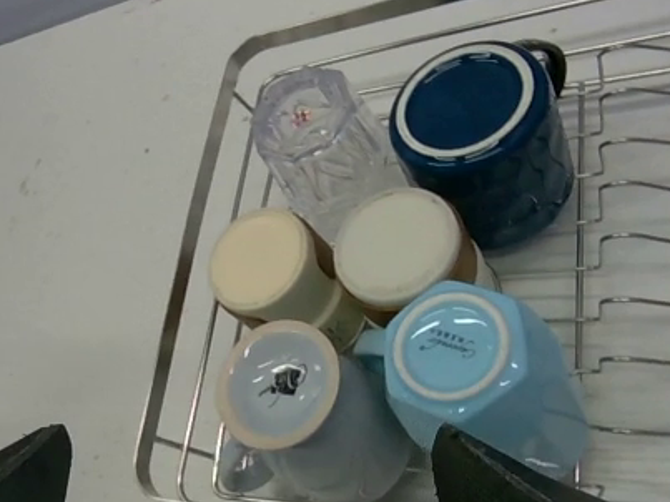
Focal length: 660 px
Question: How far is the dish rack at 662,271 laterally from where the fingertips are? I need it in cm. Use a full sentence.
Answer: The sideways correction needed to align the end effector with the dish rack at 662,271 is 23.1 cm right.

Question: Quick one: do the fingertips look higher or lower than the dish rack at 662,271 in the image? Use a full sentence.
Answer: In the image, the fingertips appear lower than the dish rack at 662,271.

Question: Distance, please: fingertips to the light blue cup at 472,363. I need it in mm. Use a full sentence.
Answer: The distance from the fingertips to the light blue cup at 472,363 is 136 mm.

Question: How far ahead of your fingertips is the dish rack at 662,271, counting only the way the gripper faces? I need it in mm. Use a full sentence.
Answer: Depth-wise, along the approach, the dish rack at 662,271 lies in front of the fingers by 176 mm.

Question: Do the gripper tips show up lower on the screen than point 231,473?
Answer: No.

